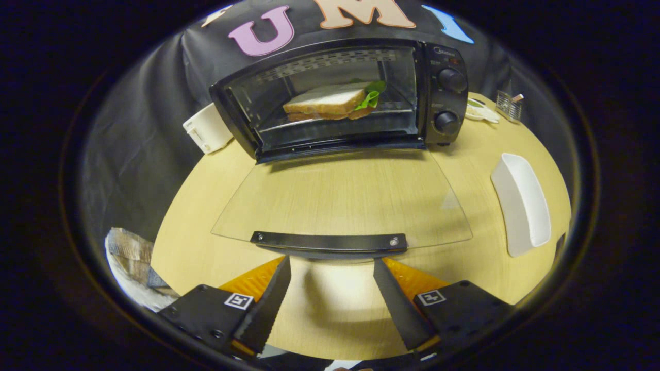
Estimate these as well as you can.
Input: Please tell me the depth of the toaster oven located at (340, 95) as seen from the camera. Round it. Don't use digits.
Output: sixteen centimetres
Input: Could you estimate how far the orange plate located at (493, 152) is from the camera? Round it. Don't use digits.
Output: not in view
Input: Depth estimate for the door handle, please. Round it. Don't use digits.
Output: fifteen centimetres
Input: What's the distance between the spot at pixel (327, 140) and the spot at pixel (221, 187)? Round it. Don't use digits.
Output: twenty-four centimetres
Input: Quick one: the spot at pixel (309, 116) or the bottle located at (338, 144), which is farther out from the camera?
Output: not in this picture
